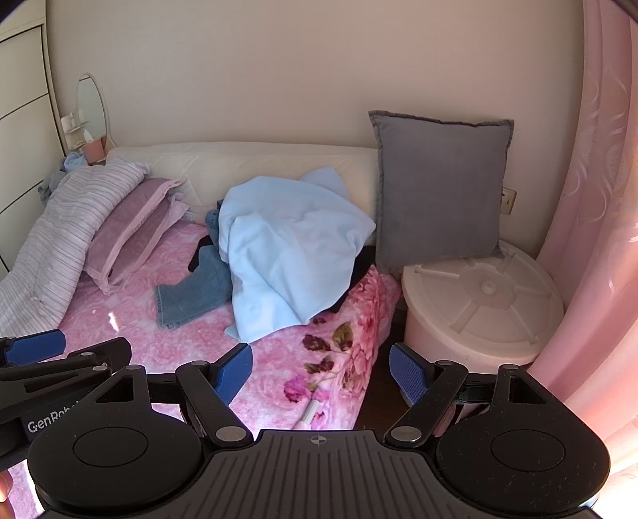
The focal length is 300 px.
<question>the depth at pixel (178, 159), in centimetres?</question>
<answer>95.8 centimeters</answer>
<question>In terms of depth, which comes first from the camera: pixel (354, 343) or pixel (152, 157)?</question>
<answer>pixel (354, 343)</answer>
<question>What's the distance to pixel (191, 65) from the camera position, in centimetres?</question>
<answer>86.6 centimeters</answer>
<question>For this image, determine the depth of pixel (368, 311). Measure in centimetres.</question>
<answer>72.5 centimeters</answer>
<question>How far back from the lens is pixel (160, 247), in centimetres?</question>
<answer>96.0 centimeters</answer>
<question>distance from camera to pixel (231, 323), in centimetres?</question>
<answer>70.7 centimeters</answer>
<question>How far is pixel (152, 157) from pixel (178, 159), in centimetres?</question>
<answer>15.6 centimeters</answer>
